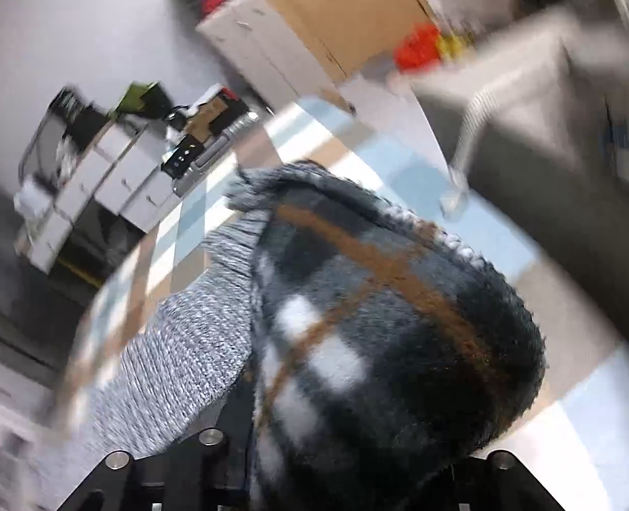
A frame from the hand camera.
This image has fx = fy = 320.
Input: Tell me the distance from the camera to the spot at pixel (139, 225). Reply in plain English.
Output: Judging by eye, the spot at pixel (139, 225) is 140.0 cm from the camera.
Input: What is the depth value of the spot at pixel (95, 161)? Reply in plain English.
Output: The spot at pixel (95, 161) has a depth from the camera of 113.9 cm.
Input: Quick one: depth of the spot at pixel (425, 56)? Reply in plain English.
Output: From the lens, the spot at pixel (425, 56) is about 117.7 cm away.
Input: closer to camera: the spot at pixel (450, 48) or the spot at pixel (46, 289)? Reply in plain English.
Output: Between the spot at pixel (450, 48) and the spot at pixel (46, 289), the one that comes first in depth is the spot at pixel (450, 48).
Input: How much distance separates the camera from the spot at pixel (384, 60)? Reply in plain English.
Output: The spot at pixel (384, 60) is at a depth of 155.8 cm.
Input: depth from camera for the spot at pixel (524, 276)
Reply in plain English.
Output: The spot at pixel (524, 276) sits 13.4 cm from the camera.
